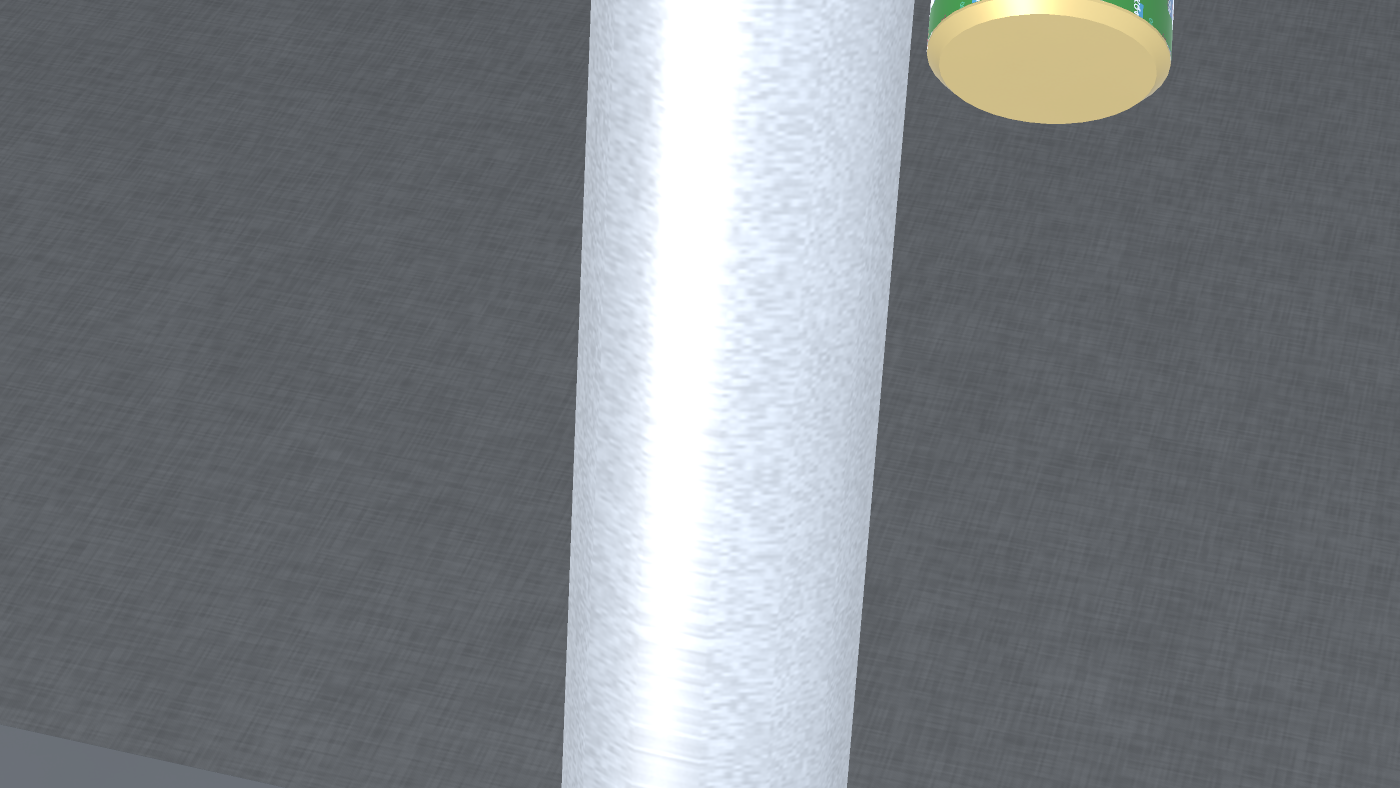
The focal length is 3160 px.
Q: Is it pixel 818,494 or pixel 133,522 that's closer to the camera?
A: It looks like pixel 818,494 is nearer.
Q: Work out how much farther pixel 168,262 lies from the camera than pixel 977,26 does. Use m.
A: 1.52 meters more distance.
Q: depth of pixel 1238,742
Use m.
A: Its depth is about 2.05 meters.
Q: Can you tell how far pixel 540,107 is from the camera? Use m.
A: It's roughly 2.64 meters from the lens.
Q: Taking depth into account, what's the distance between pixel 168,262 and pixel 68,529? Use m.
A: Roughly 0.32 meters.
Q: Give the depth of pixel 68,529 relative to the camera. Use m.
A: I'd say 2.20 meters.
